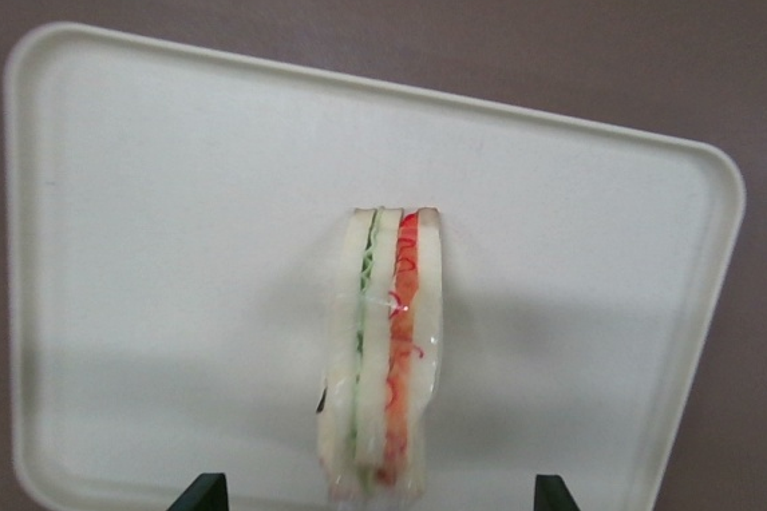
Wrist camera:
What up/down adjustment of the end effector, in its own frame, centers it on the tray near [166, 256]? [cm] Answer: up by 6.4
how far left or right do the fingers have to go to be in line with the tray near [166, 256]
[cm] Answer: left by 12.9
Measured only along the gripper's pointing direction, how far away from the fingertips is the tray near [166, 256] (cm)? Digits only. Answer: 13.4
